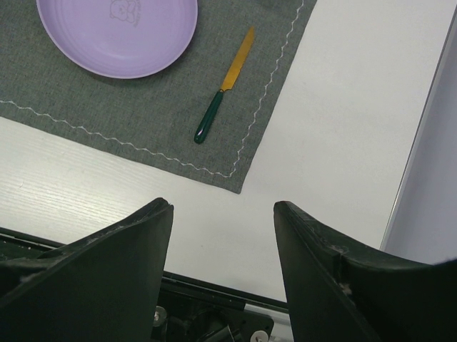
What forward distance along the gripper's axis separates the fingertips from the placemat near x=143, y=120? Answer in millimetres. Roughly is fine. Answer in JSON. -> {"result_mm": 224}
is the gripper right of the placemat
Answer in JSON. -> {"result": true}
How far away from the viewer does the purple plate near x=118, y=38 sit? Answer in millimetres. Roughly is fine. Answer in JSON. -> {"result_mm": 381}
